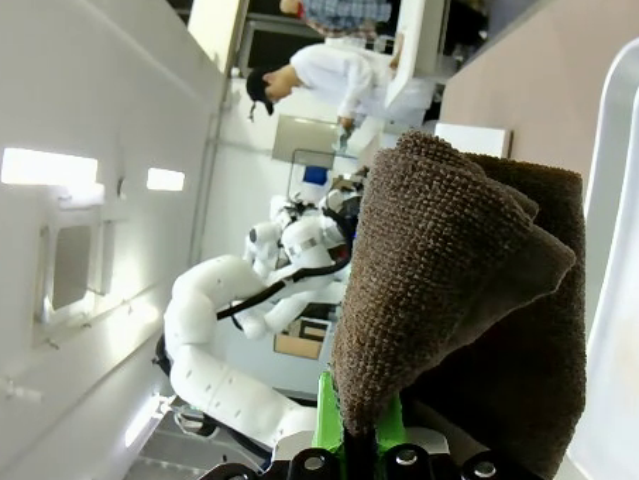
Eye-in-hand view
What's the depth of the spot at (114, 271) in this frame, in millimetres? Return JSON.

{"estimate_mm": 3707}

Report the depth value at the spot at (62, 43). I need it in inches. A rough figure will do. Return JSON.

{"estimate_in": 97}

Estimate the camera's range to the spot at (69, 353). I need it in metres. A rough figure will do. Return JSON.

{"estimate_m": 3.10}

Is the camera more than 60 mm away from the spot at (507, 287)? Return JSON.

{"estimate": true}

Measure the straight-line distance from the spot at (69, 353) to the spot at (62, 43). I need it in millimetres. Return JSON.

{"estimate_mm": 1949}

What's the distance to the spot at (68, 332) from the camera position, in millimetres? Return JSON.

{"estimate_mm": 3068}

